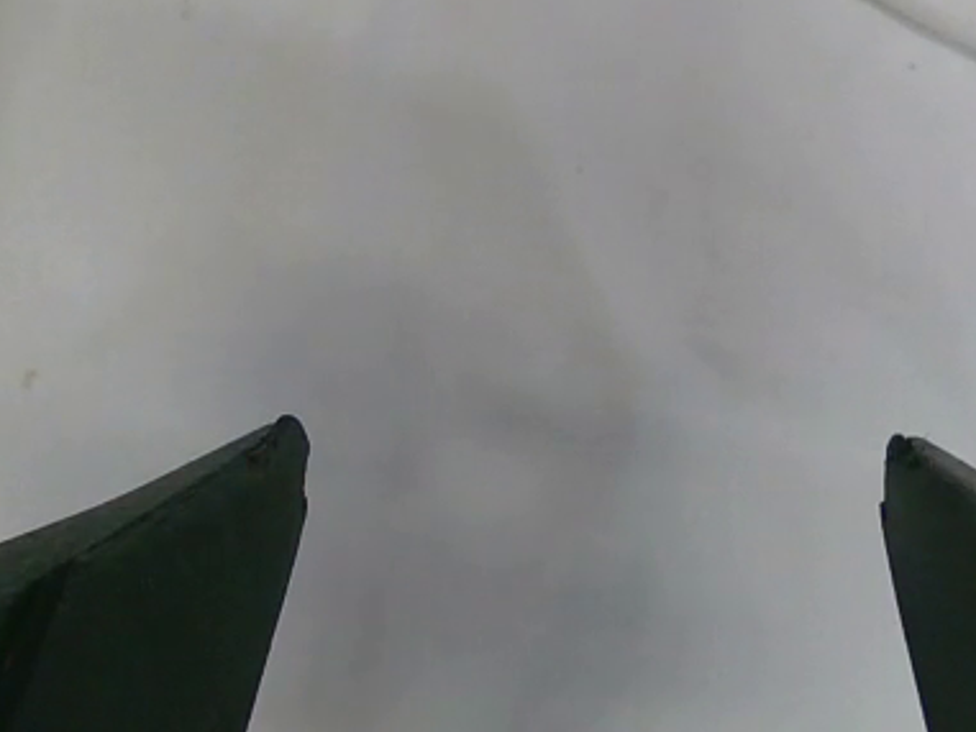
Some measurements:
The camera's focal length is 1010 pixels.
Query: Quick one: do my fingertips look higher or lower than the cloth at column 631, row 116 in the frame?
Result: Lower
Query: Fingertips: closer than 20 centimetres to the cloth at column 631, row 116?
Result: Yes
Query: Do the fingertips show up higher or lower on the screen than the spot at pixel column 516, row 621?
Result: Higher
